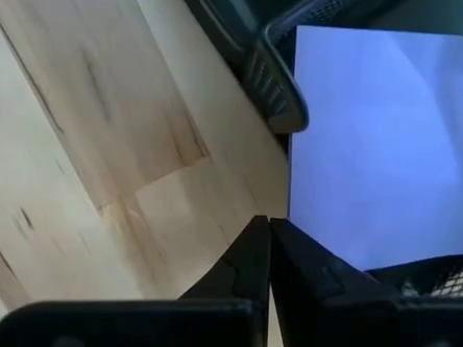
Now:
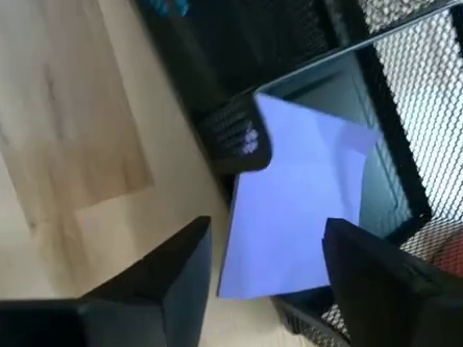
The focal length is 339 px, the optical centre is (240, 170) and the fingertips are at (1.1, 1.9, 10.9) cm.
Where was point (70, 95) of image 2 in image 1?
[109, 73]
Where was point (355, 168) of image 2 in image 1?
out of view
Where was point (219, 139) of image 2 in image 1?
[261, 95]
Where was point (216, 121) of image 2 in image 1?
[250, 75]
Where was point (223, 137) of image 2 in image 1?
[262, 93]
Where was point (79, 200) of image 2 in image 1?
[136, 181]
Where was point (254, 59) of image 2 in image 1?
out of view
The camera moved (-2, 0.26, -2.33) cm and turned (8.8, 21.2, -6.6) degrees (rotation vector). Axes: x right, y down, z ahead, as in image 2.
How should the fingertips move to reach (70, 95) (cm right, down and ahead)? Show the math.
Same point in image 1: (109, 73)
Lens distortion: small
With the camera's turn undone = (109, 73) rotated by (-8.8, -21.2, 6.6) degrees = (-45, 86)
Parallax in x = -45 - 70 = -115 px
Pixels from centre = -45 - 240 = -285 px
Depth = (focal length · move right - pixels from centre · move ahead) / parallax = (339 · (-2) - (-285) · (-2.33)) / (-115) = (-678 - 664.05) / (-115) = -1342.05 / (-115) = 11.7 cm
Right of the camera = (x - centre x) · depth / focal length = (70 - 240) · 11.7 / 339 = -5.9 cm
Down from the camera = (y - centre y) · depth / focal length = (95 - 170) · 11.7 / 339 = -2.6 cm
Offset = (right, down, depth) - fingertips = (-5.9, -2.6, 11.7) - (1.1, 1.9, 10.9) = (-7.0, -4.5, 0.8) cm
Between the fingers? no
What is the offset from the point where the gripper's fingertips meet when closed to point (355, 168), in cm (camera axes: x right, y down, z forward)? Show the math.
Same point in image 1: out of view, so can't triangulate
Depth ≈ 16.1 cm
Right of the camera = (x - centre x) · depth / focal length = (355 - 240) · 16.1 / 339 = 5.5 cm
Down from the camera = (y - centre y) · depth / focal length = (168 - 170) · 16.1 / 339 = -0.1 cm
Offset = (right, down, depth) - fingertips = (5.5, -0.1, 16.1) - (1.1, 1.9, 10.9) = (4.4, -2.0, 5.2) cm
Between the fingers? no
